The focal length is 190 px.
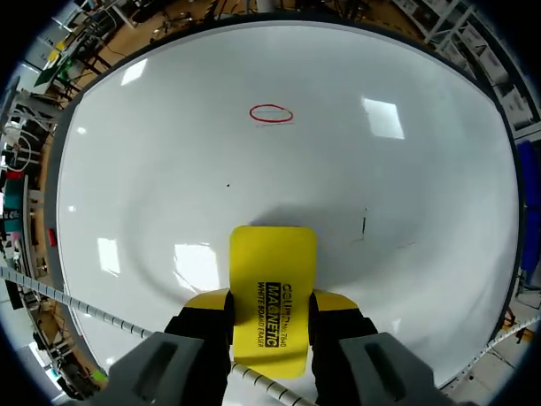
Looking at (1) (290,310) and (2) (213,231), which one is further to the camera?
(2) (213,231)

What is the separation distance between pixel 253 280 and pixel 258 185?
0.228 ft

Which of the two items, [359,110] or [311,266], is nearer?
[311,266]

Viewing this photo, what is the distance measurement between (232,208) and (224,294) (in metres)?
0.07

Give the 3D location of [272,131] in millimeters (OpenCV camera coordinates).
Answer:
(1, -56, 137)

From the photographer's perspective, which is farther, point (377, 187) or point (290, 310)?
point (377, 187)

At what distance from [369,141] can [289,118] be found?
2.65 inches

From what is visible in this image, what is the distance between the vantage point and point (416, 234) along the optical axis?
0.12 metres

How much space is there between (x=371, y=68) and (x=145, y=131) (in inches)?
9.41

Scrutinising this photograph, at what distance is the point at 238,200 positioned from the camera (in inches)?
5.34

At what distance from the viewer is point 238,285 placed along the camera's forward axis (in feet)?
0.29

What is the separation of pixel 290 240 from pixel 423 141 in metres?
0.16

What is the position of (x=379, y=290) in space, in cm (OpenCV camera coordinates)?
(9.0, 7.1, 12.3)

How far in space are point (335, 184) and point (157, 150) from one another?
156 millimetres

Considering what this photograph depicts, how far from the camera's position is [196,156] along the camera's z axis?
0.14 meters

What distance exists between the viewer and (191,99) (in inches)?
5.72

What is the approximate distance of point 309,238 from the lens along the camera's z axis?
9.5 centimetres

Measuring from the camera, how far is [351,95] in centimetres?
13.5

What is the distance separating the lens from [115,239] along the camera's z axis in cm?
14.4

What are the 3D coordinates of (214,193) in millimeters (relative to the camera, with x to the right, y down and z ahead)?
(-42, -8, 137)

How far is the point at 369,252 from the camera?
0.13 meters
